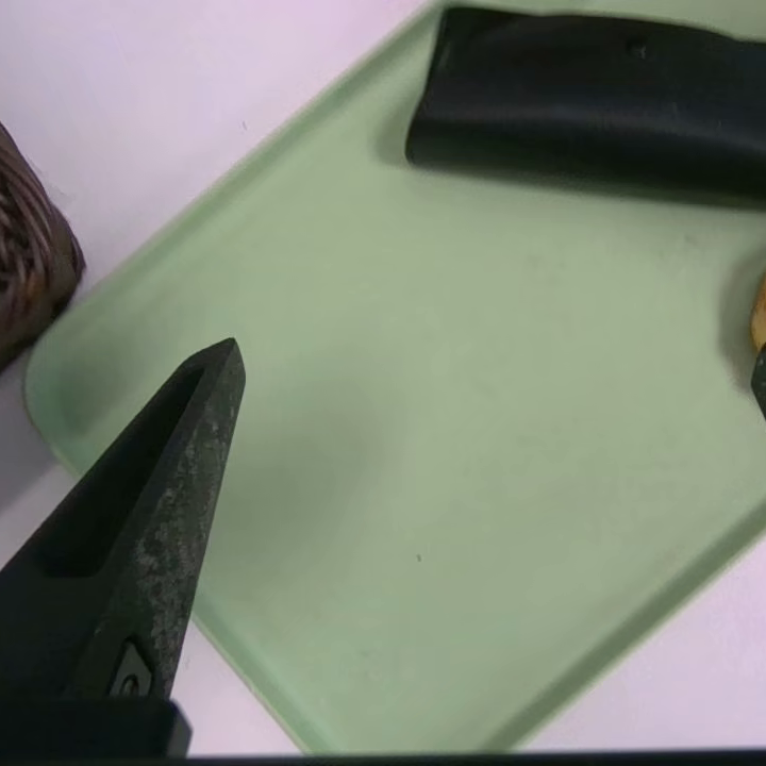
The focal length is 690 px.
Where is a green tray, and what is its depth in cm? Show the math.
Position in the image: (504, 469)
Edges: (325, 94), (728, 561)
Size in pixels = sqrt((728 - 325)^2 + (561 - 94)^2) = 617 px
Actual size ≈ 27.2 cm
Depth = focal length * actual size / size in pixels = 690 * 27.2 / 617 = 30.4 cm
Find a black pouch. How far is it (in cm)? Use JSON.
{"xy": [669, 107], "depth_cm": 26.7}
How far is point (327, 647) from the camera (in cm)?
30.2
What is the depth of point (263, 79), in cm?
31.4
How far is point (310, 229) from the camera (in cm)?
30.9
